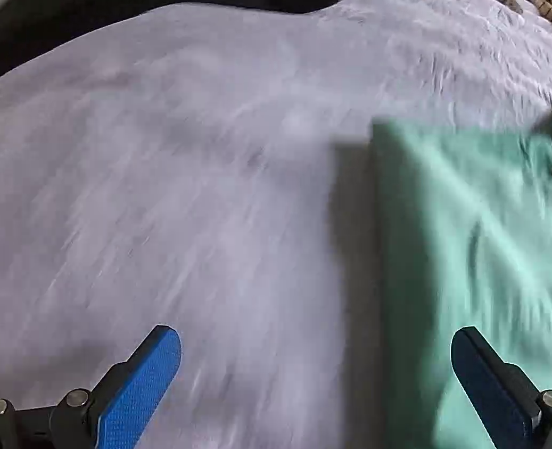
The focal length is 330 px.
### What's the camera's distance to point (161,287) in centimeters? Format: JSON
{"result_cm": 13.9}

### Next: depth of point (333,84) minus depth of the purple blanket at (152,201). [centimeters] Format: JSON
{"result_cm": 4.8}

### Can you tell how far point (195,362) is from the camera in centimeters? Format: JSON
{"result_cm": 12.8}

